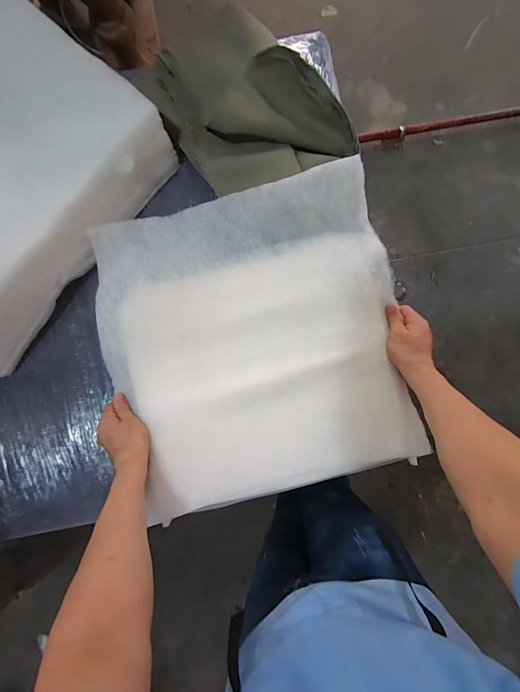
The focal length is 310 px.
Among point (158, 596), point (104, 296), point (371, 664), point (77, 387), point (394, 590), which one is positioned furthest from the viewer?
point (158, 596)

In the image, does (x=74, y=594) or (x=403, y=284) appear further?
(x=403, y=284)

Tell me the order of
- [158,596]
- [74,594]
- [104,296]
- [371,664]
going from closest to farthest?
1. [371,664]
2. [74,594]
3. [104,296]
4. [158,596]

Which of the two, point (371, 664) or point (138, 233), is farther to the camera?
point (138, 233)

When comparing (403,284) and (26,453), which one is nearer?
(26,453)

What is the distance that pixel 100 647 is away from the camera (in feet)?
0.980

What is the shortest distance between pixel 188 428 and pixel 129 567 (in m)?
0.210

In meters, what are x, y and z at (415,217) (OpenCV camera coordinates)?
(0.637, -0.528, 1.270)

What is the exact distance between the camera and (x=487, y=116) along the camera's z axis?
1.249 metres

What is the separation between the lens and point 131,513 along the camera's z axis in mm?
428

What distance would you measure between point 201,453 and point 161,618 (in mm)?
1138

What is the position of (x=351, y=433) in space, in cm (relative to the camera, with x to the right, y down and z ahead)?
(15.6, 14.9, 52.9)

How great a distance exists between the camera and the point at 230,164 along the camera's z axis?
578 mm

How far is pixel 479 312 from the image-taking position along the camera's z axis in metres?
1.238

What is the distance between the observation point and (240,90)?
53.5 cm

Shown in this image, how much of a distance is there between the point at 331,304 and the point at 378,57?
4.624 feet

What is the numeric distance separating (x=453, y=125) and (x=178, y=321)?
4.785 ft

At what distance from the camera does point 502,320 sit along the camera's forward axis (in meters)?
1.233

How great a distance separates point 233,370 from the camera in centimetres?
55.2

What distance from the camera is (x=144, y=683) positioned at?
30.6 centimetres

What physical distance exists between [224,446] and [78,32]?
1.715 metres

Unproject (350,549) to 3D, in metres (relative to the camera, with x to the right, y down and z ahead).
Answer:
(0.147, 0.330, 0.503)

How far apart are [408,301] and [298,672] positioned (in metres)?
1.224
